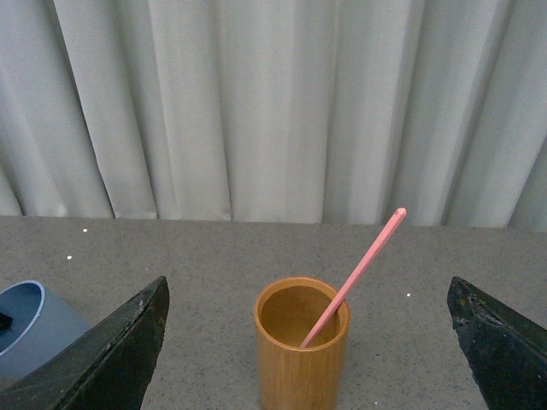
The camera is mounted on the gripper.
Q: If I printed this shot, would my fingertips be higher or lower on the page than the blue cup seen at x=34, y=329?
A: higher
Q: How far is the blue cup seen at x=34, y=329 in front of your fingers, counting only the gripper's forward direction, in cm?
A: 14 cm
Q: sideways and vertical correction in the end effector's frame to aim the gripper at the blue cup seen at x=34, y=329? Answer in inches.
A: 9 in to the left and 7 in down
